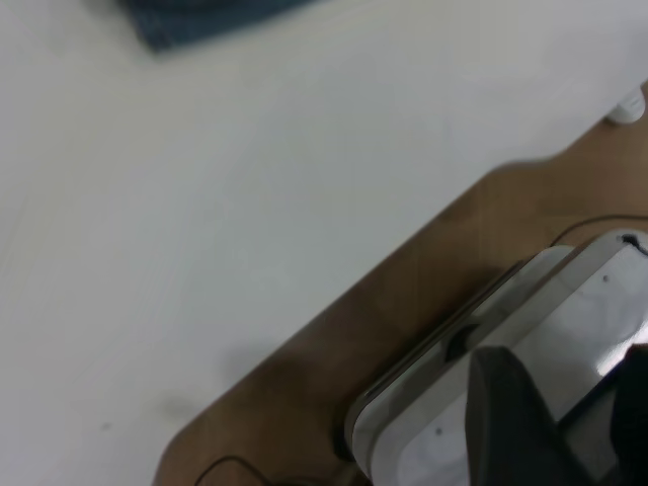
**Given 90 cm, is the spot at pixel x=452, y=274 nearer the camera than that? True or false?**
false

**Find the depth of the spot at pixel x=204, y=148.**
It's roughly 43.1 cm from the lens.

**Okay, the spot at pixel x=424, y=375 versus the spot at pixel x=574, y=217: which one's closer to the camera?**
That would be the spot at pixel x=424, y=375.

**What distance is the spot at pixel x=468, y=225 from the camera at?**
About 127.3 cm.

**how far away is the spot at pixel x=574, y=217 from the spot at pixel x=468, y=225**
Close to 22.3 cm.

**how about the spot at pixel x=538, y=141, is it farther than 20 cm from the camera
True or false?**
true

**What's the length of the vector from the spot at pixel x=204, y=148 to the spot at pixel x=501, y=464?**
~37.6 cm

